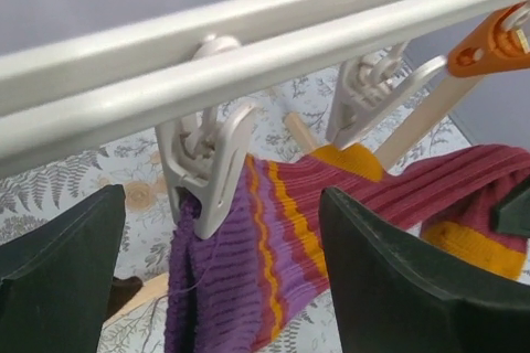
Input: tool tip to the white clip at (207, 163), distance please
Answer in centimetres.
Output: Around 2.0 centimeters, I'd say.
